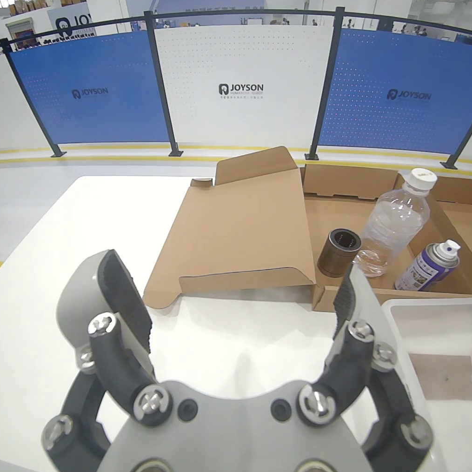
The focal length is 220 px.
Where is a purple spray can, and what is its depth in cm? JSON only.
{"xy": [429, 268], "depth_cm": 29.0}
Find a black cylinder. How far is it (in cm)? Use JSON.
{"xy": [338, 253], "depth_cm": 33.6}
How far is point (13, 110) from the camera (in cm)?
232.0
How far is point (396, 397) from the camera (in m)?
0.069
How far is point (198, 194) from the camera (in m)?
0.531
